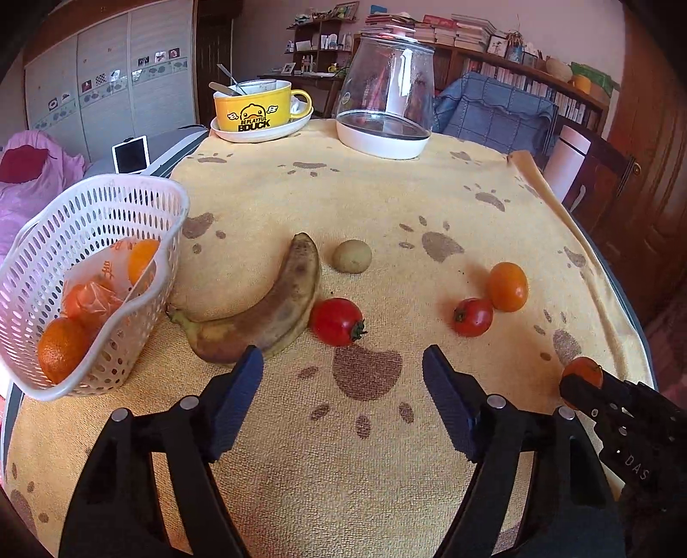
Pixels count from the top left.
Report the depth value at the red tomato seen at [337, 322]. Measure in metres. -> around 0.147 m
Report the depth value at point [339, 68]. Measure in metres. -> around 1.770 m
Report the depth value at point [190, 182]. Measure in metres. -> around 0.261 m
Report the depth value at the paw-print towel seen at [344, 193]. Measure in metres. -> around 0.266 m
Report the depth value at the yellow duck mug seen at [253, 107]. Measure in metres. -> around 0.322 m
